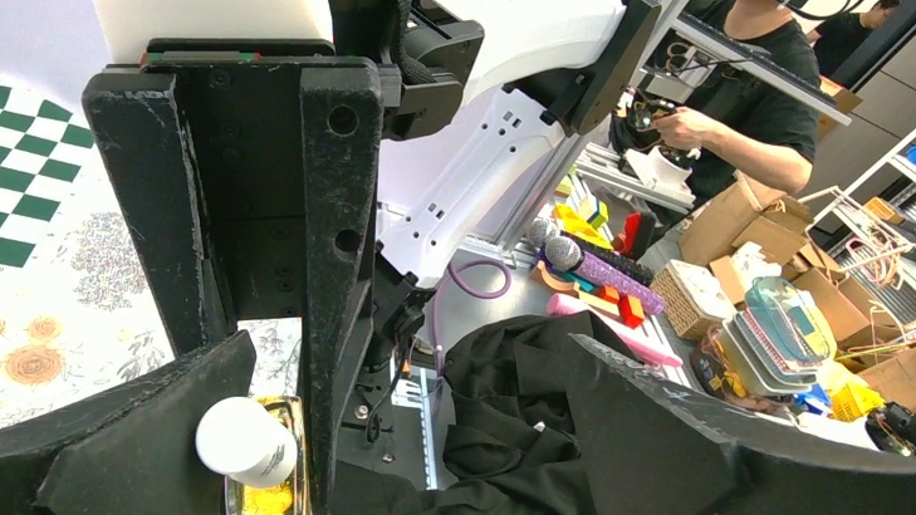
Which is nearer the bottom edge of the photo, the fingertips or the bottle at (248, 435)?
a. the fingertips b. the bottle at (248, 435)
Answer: b
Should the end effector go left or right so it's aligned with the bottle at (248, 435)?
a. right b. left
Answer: b
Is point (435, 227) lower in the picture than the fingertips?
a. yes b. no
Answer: b
